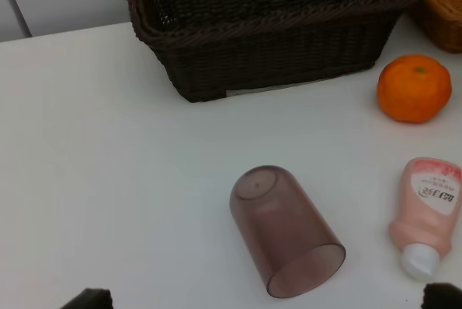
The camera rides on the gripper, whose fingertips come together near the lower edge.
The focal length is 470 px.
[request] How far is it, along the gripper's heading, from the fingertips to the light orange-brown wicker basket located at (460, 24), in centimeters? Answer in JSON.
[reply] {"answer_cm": 39.3}
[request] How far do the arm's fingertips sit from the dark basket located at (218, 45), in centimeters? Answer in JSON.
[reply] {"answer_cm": 35.4}
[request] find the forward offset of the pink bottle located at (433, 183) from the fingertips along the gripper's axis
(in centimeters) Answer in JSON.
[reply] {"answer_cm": 24.4}
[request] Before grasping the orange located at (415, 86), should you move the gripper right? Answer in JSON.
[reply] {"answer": true}
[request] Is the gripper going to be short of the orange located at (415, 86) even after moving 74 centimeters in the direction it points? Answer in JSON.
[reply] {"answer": false}
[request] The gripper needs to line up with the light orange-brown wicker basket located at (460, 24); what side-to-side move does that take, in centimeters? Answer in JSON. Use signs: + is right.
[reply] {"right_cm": 20.4}
